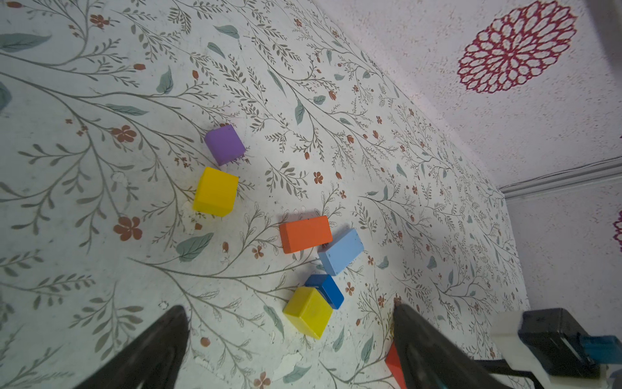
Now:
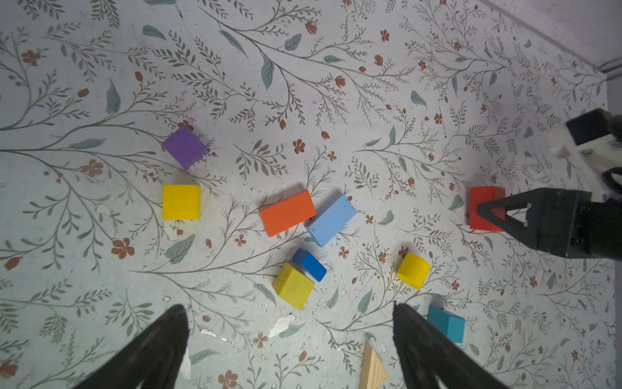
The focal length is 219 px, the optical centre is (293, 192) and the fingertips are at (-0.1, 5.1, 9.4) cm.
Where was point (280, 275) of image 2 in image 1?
[293, 299]
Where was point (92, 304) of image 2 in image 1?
[61, 293]
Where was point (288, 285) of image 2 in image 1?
[309, 306]
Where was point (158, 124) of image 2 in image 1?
[202, 118]
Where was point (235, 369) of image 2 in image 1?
out of view
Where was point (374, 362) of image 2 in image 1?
out of view
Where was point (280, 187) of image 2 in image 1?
[299, 209]
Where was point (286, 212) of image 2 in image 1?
[305, 232]
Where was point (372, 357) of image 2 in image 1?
out of view
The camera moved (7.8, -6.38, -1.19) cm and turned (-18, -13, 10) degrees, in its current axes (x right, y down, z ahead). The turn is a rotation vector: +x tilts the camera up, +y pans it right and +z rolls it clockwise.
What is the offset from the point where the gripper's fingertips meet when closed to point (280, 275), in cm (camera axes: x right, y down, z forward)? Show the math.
Same point in image 1: (293, 299)
Lens distortion: small
Corrected for the turn = (293, 299) rotated by (18, 13, -10) degrees = (353, 219)
Parallax in x = 353 - 280 = 73 px
Pixels from centre = 353 - 293 = 60 px
Depth = (focal length * move right - pixels from centre * move ahead) / parallax = (219 * 7.8 - 60 * (-1.19)) / 73 = (1708.2 - (-71.4)) / 73 = 1779.6 / 73 = 24.4 cm
Right of the camera ~ -1.4 cm
Down from the camera ~ 8.6 cm
Offset = (right, down, depth) - fingertips = (-1.4, 8.6, 24.4) - (-0.1, 5.1, 9.4) = (-1.3, 3.5, 15.0) cm
If I closed now, would that point be between the fingertips? no
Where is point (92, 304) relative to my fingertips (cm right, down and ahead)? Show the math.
Same point in image 1: (61, 293)
Lens distortion: small
Corrected for the turn = (61, 293) rotated by (18, 13, -10) degrees = (172, 233)
Parallax in x = 172 - 92 = 80 px
Pixels from centre = 172 - 293 = -121 px
Depth = (focal length * move right - pixels from centre * move ahead) / parallax = (219 * 7.8 - (-121) * (-1.19)) / 80 = (1708.2 - 143.99) / 80 = 1564.21 / 80 = 19.6 cm
Right of the camera ~ -18.0 cm
Down from the camera ~ 9.5 cm
Offset = (right, down, depth) - fingertips = (-18.0, 9.5, 19.6) - (-0.1, 5.1, 9.4) = (-17.9, 4.4, 10.2) cm
If I closed now, would that point be between the fingertips? no
